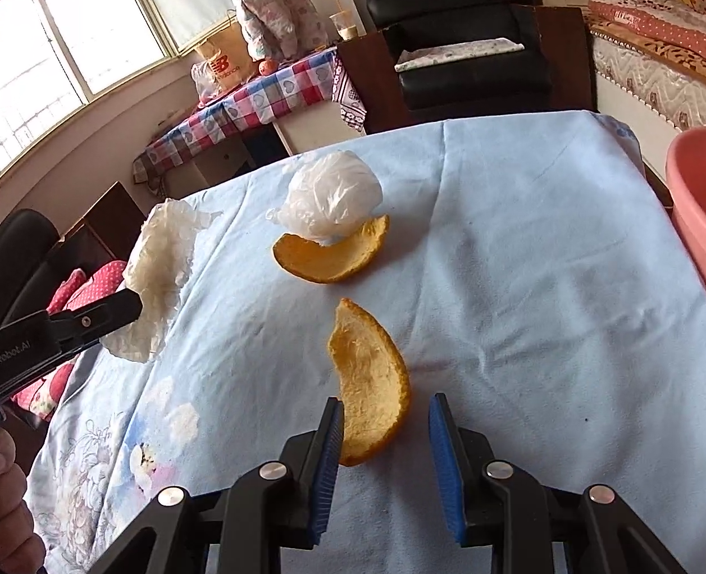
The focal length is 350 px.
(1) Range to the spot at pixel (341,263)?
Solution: Somewhere near 207 mm.
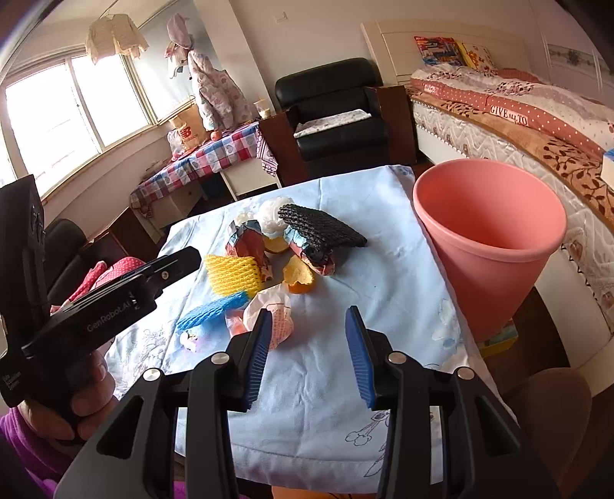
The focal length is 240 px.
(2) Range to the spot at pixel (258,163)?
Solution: Somewhere near 1502 mm.
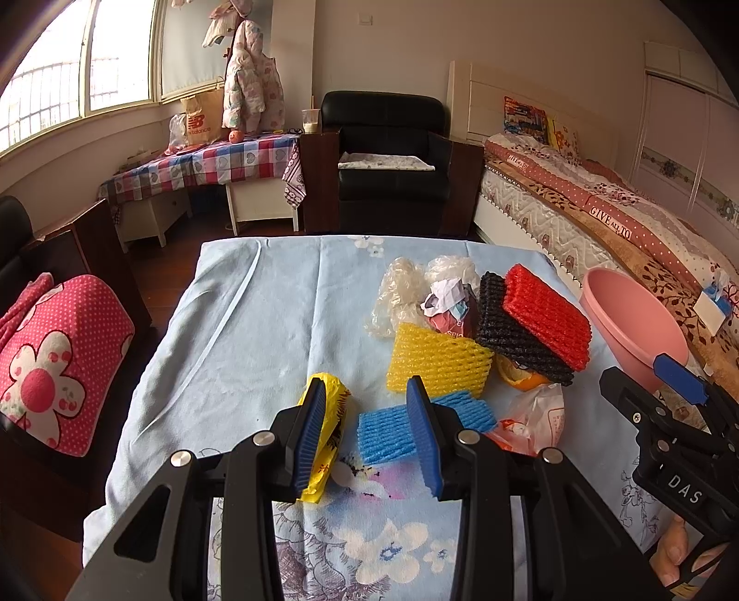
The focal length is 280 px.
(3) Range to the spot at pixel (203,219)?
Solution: Somewhere near 1663 mm.
